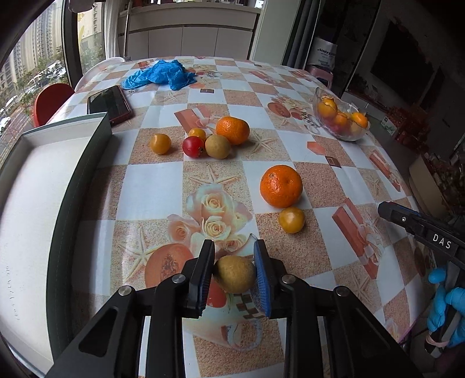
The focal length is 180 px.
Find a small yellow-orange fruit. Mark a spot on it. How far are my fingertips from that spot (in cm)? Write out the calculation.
Where the fingertips would meet: at (233, 245), depth ~ 13.1 cm
Small yellow-orange fruit: at (291, 219), depth ~ 14.3 cm
Forward = object depth - fingertip depth = 14.3 - 13.1 = 1.2 cm
Right of the fingertips ~ 4.8 cm
Down from the fingertips ~ -1.7 cm
Distance = sqrt(forward**2 + right**2 + down**2) = sqrt(1.2**2 + 4.8**2 + (-1.7)**2) = 5.2 cm
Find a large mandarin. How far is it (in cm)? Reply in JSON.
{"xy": [281, 186], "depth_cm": 14.6}
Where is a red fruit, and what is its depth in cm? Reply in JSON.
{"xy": [193, 146], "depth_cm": 17.2}
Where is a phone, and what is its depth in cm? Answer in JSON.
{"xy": [108, 104], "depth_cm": 21.9}
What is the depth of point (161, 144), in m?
0.170
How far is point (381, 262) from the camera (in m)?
0.150
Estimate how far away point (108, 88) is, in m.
0.251
